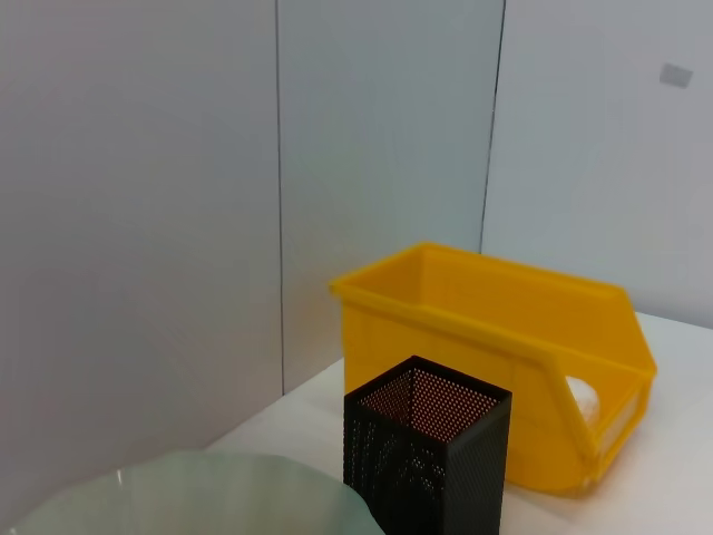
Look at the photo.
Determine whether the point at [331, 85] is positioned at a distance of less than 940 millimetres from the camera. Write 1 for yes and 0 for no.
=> 1
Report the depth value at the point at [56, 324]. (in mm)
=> I'd say 408 millimetres.
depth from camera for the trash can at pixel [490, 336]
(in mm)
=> I'd estimate 458 millimetres.
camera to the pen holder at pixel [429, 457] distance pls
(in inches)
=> 14.2 inches, roughly.
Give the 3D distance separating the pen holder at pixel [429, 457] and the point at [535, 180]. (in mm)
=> Estimated: 558 millimetres.
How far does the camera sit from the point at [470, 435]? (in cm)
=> Maybe 36.6 centimetres.
